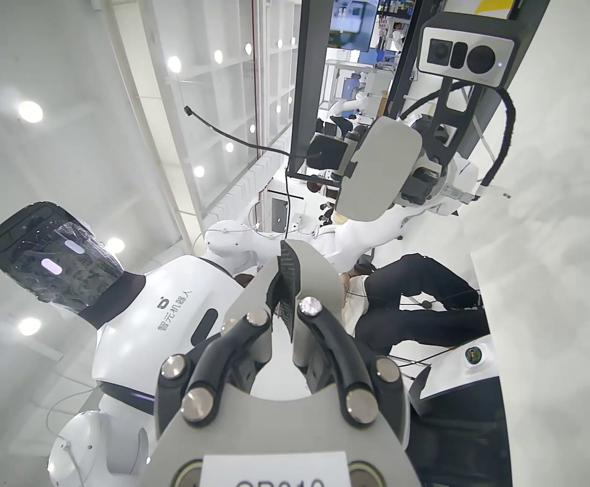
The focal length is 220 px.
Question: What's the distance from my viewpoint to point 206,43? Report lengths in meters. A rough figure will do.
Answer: about 2.71 m

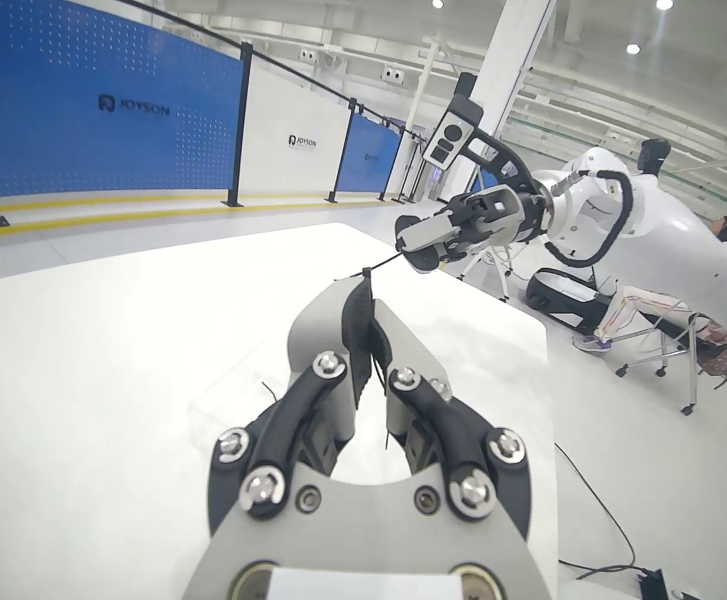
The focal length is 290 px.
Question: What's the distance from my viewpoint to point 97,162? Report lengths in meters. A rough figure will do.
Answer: about 1.63 m

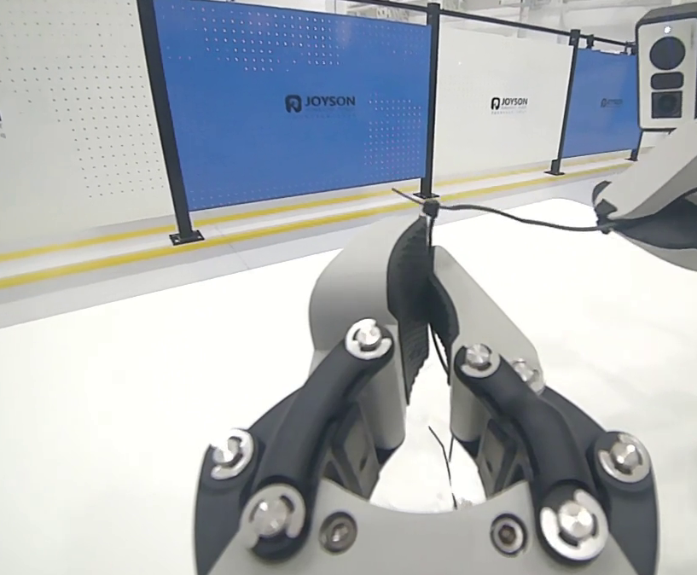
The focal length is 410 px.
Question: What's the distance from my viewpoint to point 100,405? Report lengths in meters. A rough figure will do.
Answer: about 0.31 m

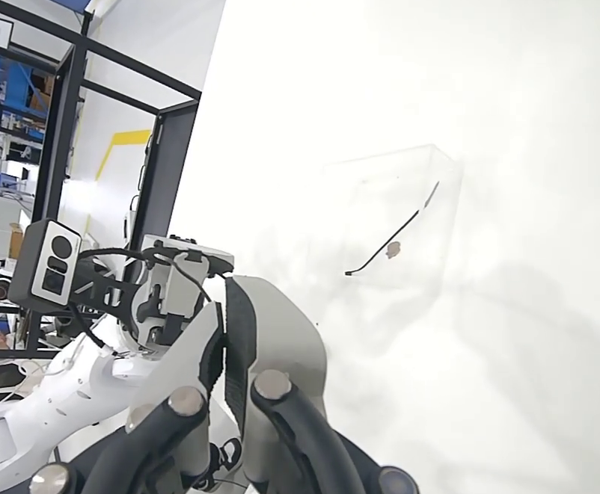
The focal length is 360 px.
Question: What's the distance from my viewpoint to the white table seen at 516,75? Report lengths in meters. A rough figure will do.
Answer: about 0.27 m

